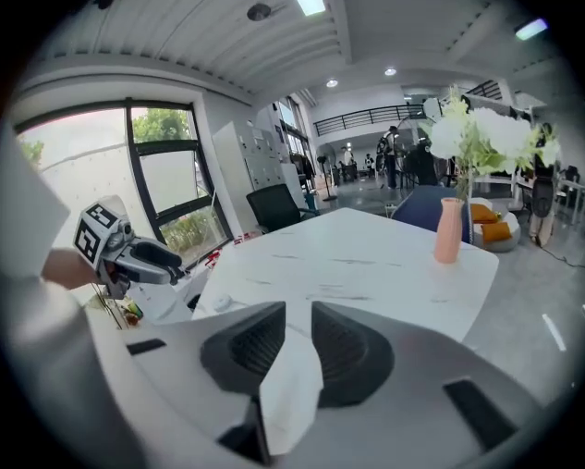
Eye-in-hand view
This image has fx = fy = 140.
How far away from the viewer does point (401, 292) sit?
0.20 m
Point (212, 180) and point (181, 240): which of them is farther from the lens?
Point (212, 180)
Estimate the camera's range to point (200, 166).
1.67 m
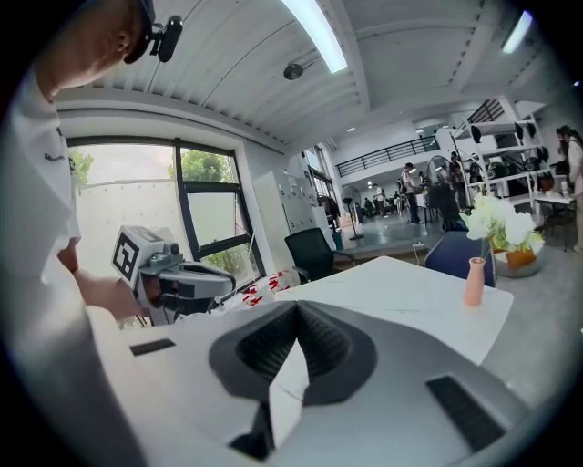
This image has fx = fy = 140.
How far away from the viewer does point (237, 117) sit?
1.64 m
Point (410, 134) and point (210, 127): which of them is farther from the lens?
Point (410, 134)
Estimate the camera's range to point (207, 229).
1.66 m
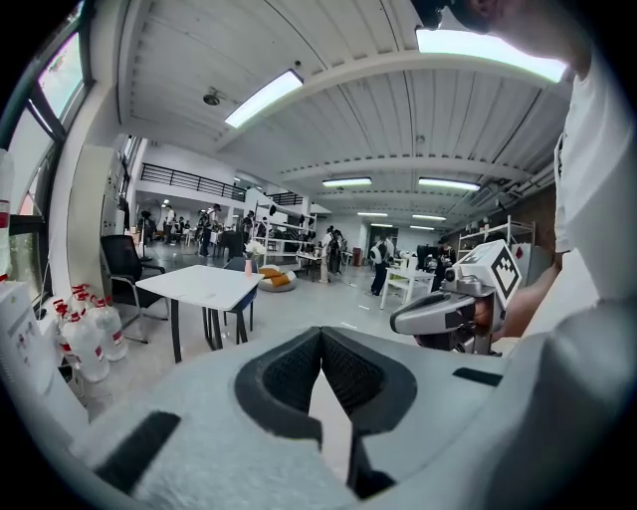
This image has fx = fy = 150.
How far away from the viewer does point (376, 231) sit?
5.69 m
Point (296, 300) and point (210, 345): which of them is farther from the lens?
Point (296, 300)
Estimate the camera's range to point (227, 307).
0.64 m
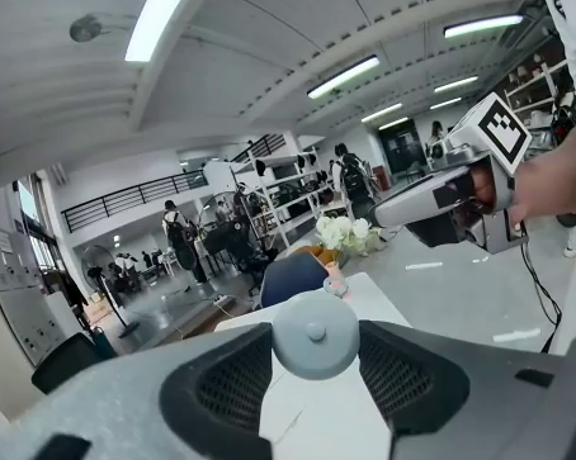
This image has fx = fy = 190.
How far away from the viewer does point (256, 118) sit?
3.35 m
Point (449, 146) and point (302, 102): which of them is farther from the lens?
Point (302, 102)
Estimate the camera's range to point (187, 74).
1.73 m
